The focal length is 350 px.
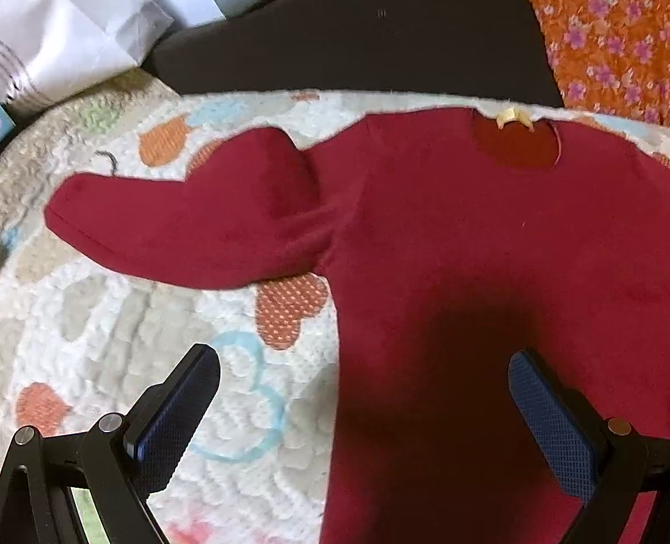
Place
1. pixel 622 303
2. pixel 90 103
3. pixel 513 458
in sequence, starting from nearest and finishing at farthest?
pixel 513 458 → pixel 622 303 → pixel 90 103

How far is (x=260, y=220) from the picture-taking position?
0.841 ft

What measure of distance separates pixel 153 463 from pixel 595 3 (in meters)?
0.55

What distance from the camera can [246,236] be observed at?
0.840ft

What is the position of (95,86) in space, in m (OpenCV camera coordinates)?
(-0.419, -0.306, 0.441)

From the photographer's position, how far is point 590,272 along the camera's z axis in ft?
0.70

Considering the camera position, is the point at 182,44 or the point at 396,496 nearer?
the point at 396,496

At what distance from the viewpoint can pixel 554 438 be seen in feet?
0.23

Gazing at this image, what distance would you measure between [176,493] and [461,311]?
219 millimetres

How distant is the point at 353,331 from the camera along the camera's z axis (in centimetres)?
21.6

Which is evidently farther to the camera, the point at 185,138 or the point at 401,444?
the point at 185,138

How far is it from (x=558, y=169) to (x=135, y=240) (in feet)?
1.30

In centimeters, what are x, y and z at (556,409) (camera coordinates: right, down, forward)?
(5.6, 3.6, 7.3)

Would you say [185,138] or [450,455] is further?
[185,138]

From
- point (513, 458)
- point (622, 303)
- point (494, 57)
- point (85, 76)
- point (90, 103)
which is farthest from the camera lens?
point (90, 103)

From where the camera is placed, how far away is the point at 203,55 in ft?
1.48

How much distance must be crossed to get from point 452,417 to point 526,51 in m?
0.44

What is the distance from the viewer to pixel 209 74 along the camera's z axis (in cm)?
47.0

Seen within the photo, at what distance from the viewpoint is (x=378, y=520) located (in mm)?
152

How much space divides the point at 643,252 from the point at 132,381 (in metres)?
0.42

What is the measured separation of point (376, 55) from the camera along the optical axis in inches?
15.80

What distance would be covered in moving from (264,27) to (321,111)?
6.90 inches

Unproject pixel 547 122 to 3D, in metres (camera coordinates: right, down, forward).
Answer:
(0.234, -0.166, 0.316)
